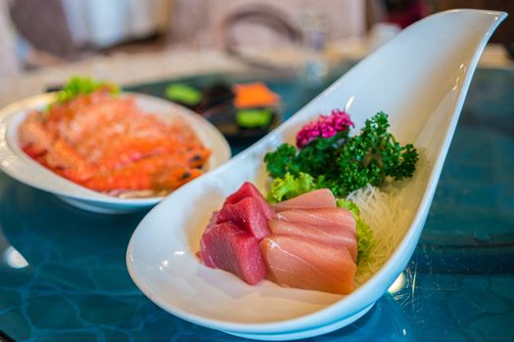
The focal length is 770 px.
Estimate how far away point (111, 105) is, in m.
0.686
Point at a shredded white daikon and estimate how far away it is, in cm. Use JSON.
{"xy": [381, 225], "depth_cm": 50.4}
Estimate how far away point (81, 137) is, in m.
0.655
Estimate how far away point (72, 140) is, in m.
0.649
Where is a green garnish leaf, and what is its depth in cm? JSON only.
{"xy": [347, 158], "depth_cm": 53.1}
